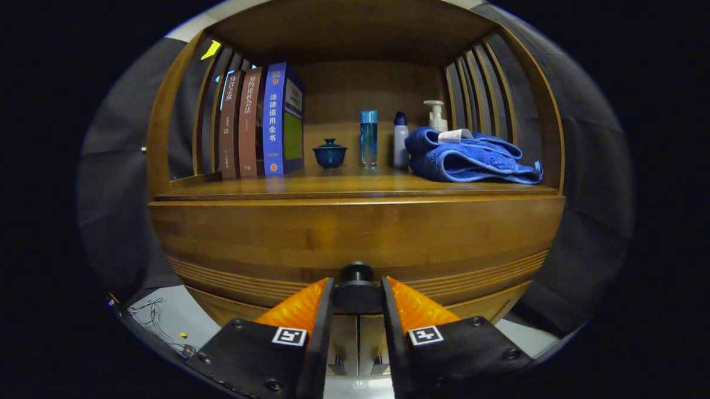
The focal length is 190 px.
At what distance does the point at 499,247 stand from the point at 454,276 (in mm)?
60

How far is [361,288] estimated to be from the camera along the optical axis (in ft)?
0.386

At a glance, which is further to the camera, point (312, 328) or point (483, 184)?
point (483, 184)

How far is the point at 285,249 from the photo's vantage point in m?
0.145

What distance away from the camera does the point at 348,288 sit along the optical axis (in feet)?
0.387

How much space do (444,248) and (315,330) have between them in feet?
0.412

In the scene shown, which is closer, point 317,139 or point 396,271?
point 396,271

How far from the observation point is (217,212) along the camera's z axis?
0.139 metres

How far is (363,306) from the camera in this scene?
0.388 ft

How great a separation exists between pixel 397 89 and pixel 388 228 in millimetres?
476

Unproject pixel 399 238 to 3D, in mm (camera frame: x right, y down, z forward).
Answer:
(34, 34, 144)

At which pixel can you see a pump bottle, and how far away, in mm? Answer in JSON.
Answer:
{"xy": [435, 114], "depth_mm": 372}

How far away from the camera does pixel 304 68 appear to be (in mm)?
415

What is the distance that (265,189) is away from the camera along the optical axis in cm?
16.8

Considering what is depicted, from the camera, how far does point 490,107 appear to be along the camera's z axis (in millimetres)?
266

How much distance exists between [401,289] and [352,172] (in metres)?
0.235

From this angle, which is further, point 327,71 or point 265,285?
point 327,71

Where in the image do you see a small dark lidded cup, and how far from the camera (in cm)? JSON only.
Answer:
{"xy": [329, 153], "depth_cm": 37.3}

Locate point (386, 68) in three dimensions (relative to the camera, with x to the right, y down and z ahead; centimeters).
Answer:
(8.4, -41.9, 41.8)
